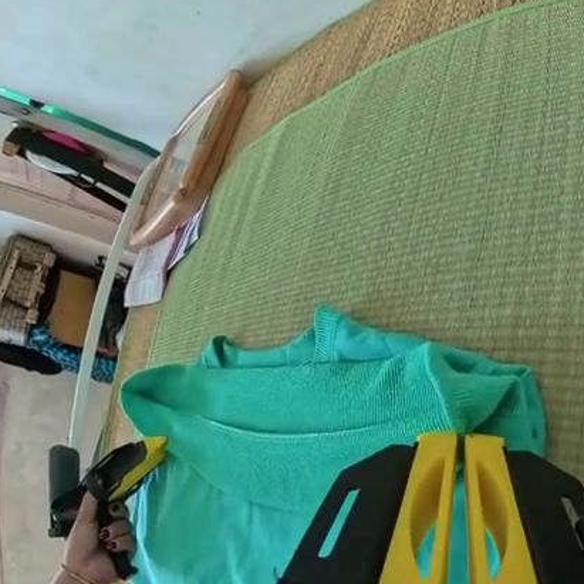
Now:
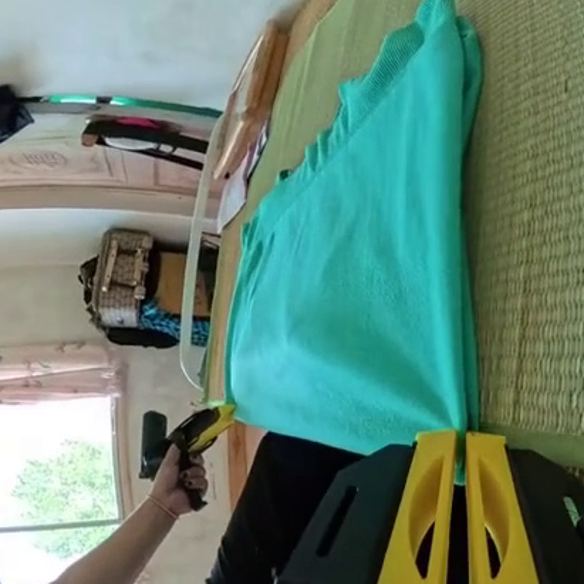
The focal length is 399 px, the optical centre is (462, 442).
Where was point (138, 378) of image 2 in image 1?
[16, 403]
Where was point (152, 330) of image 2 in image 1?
[39, 354]
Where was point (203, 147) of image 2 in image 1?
[127, 189]
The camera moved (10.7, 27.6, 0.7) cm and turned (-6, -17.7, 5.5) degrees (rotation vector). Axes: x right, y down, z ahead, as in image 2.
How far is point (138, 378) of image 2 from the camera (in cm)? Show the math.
Match in image 1: (16, 403)
Lens distortion: too large to triangulate
Estimated depth: about 249.8 cm
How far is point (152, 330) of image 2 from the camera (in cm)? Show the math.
Match in image 1: (39, 354)
Lens distortion: too large to triangulate
Estimated depth: about 232.2 cm
